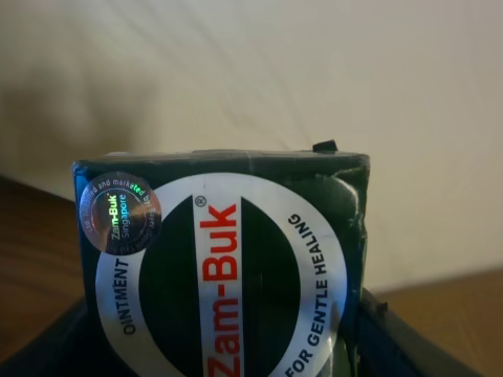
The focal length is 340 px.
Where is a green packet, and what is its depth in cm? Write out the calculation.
Location: (222, 230)
Opposite edges: (82, 266), (363, 258)
Span in the image = sqrt((363 - 82)**2 + (266 - 258)**2) = 281 px
Actual span ~ 5.9 cm
Distance from the camera = focal length * actual span / span in the image = 340 * 5.9 / 281 = 7.1 cm
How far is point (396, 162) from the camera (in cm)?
24.2
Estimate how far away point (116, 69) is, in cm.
14.7
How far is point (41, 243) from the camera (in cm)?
21.3
